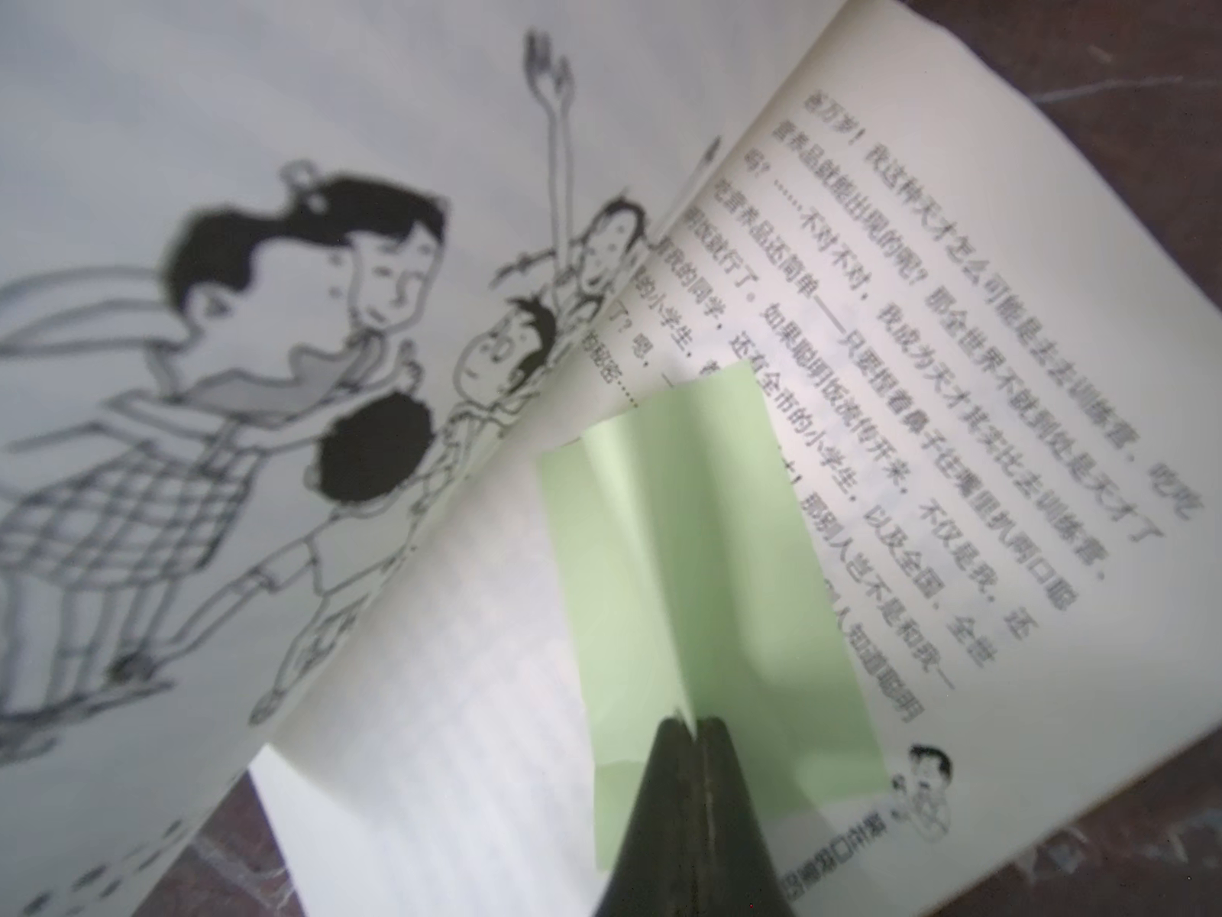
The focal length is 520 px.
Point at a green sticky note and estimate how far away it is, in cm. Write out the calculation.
Position in the image: (703, 628)
Endpoints: (573, 643), (821, 574)
Size in pixels = √((821 - 573)² + (643 - 574)²) = 257 px
Physical size ≈ 5.0 cm
Depth = focal length · physical size / size in pixels = 520 · 5.0 / 257 = 10.1 cm
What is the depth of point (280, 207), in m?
0.046
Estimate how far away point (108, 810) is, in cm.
6.2
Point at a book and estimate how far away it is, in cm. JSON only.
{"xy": [560, 208], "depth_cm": 6.3}
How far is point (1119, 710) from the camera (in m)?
0.085
